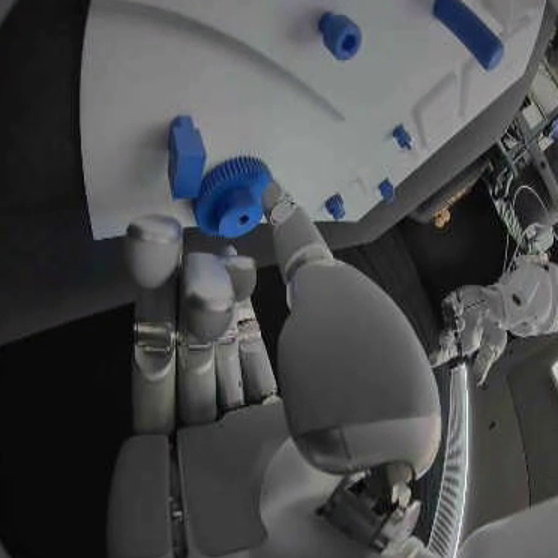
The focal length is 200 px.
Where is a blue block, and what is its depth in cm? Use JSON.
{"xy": [186, 156], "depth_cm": 6.6}
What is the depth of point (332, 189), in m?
0.21
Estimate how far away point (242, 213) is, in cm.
12.8
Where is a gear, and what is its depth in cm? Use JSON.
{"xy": [234, 195], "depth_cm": 11.9}
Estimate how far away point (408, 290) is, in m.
1.63
